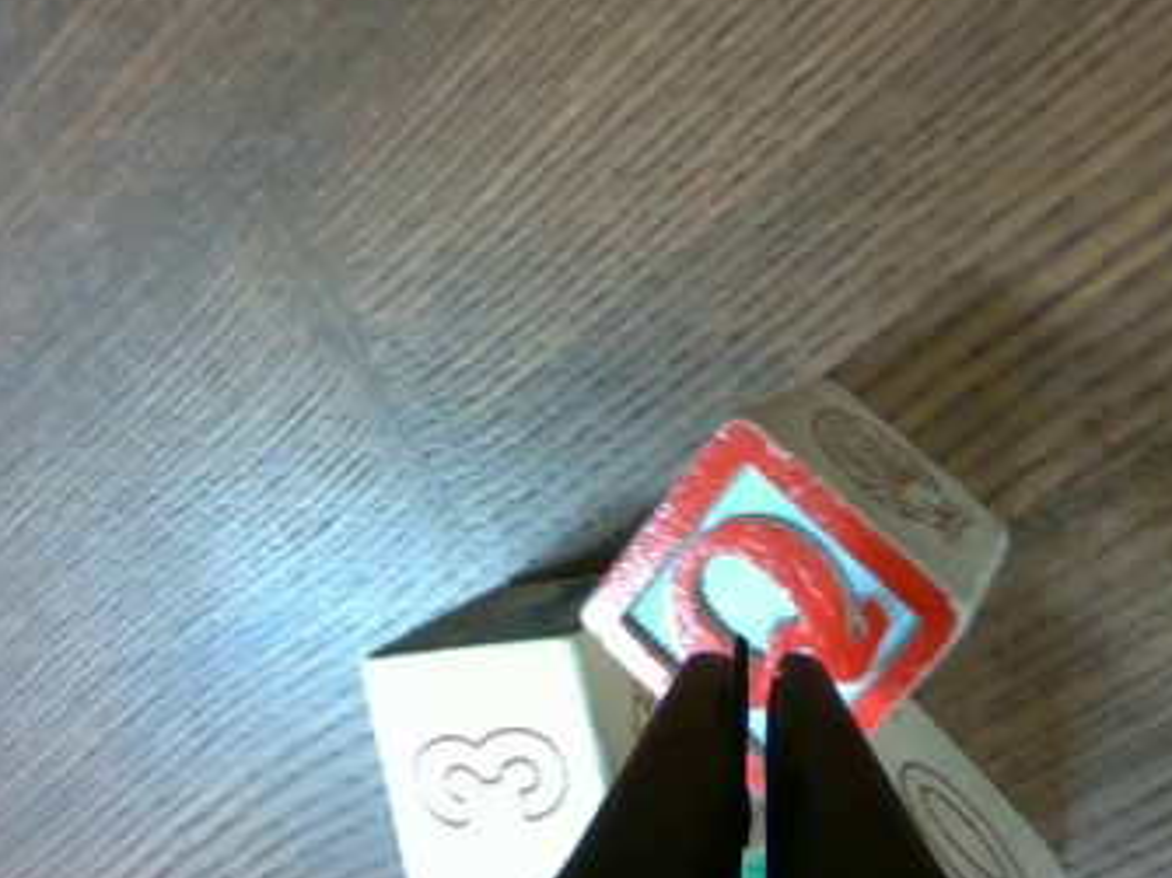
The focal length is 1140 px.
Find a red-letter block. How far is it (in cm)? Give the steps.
Pixel: (816, 550)
Endpoints: (675, 484), (921, 675)
Size in pixels = sqrt((921 - 675)**2 + (675 - 484)**2) = 311 px
True size ~ 3.0 cm
Distance from the camera = focal length * true size / size in pixels = 1140 * 3.0 / 311 = 11.0 cm
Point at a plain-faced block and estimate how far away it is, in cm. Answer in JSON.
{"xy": [505, 701], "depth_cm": 12.2}
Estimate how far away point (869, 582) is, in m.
0.107
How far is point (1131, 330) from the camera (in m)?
0.127
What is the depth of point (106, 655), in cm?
18.3
